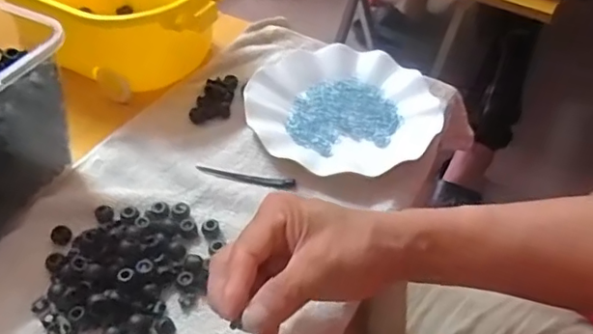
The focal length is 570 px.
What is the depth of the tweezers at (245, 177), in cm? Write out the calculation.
Edge pixels: (197, 168), (296, 183)
Actual span across the line of sight ≈ 9.0 cm
Span in the image = √((296 − 197)² + (183 − 168)²) = 100 px
Depth = focal length × actual span ÷ span in the image = 570 × 9.0 ÷ 100 = 51.3 cm
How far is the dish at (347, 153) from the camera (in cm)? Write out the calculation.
Edge pixels: (244, 105), (444, 110)
Actual span across the line of sight ≈ 20.3 cm
Span in the image = √((444 − 244)² + (110 − 105)²) = 200 px
Depth = focal length × actual span ÷ span in the image = 570 × 20.3 ÷ 200 = 57.9 cm
